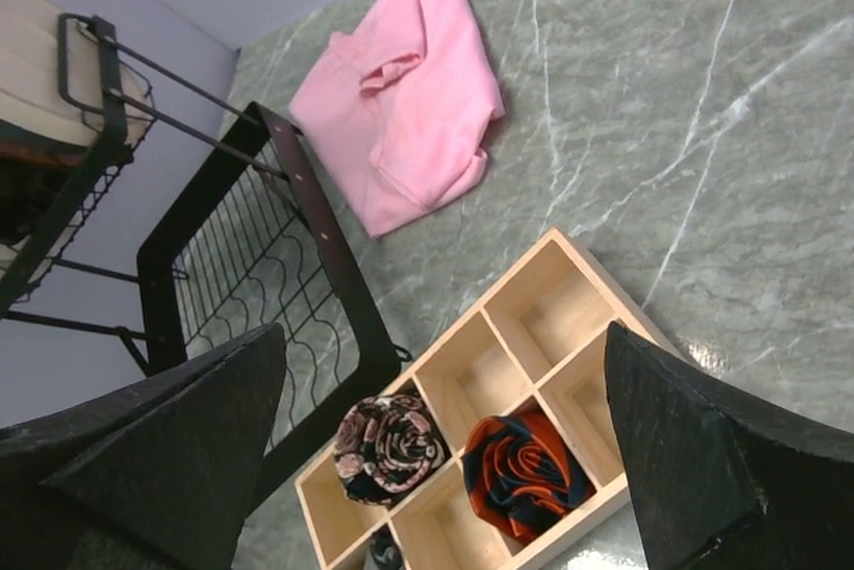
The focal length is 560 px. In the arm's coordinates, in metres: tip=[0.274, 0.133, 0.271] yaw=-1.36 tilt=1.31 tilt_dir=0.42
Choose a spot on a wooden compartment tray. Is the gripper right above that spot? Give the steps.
Wooden compartment tray: at (563, 306)
Spot straight below the gripper: (706, 417)
Gap right in the picture ~ -0.089 m
Gap up in the picture ~ 0.087 m
Picture right, in the arm's axes = (cos(yaw), sin(yaw)) = (cos(-1.36), sin(-1.36)) = (0.209, -0.978)
Picture up, in the arm's axes = (-sin(yaw), cos(yaw)) = (0.978, 0.209)
Move = gap right * picture right + gap up * picture up = -0.089 * (0.209, -0.978) + 0.087 * (0.978, 0.209) = (0.066, 0.105) m
New position = tip + move = (0.274, 0.133) + (0.066, 0.105) = (0.340, 0.238) m
Distance to move = sqrt(0.066**2 + 0.105**2) = 0.124 m
Lined up (within 0.02 m)? 0.124 >= 0.02, so no
